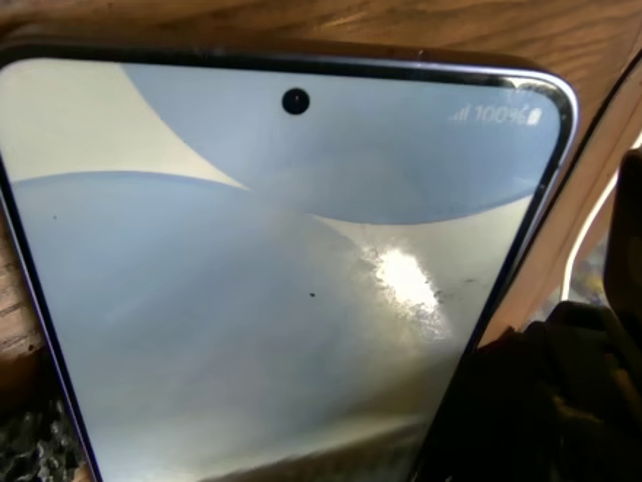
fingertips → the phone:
47mm
